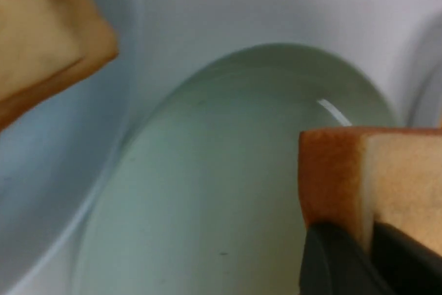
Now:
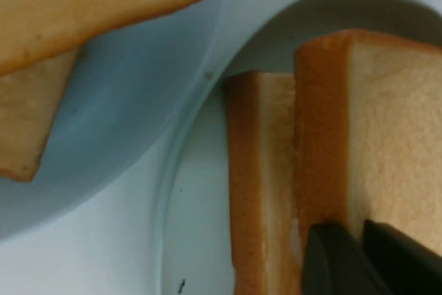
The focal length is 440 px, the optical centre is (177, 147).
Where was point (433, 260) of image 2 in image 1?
on the gripper
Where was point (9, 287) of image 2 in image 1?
out of view
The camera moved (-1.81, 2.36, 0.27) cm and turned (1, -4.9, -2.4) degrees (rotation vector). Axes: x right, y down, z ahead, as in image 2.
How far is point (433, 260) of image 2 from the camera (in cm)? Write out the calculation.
Same point in image 1: it moves with the camera, so can't triangulate
Depth by eye ≈ 9.3 cm
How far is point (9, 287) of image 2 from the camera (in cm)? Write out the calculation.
Same point in image 1: out of view, so can't triangulate
Depth by eye ≈ 12.7 cm
